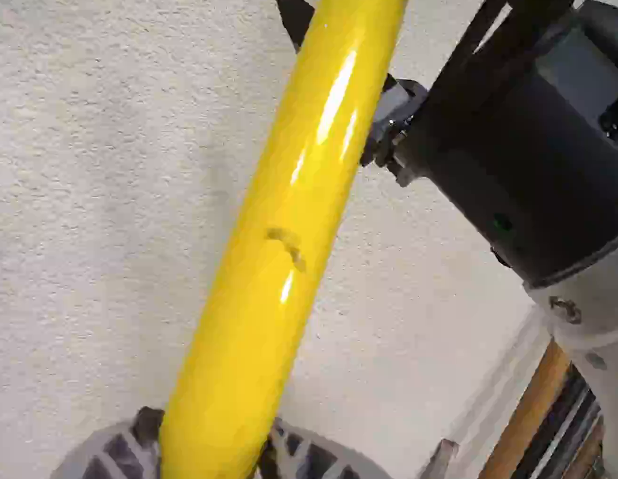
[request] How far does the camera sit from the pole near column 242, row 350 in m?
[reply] 0.101 m
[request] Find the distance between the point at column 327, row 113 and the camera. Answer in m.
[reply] 0.117 m
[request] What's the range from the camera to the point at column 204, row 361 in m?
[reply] 0.101 m
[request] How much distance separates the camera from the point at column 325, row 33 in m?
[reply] 0.124 m
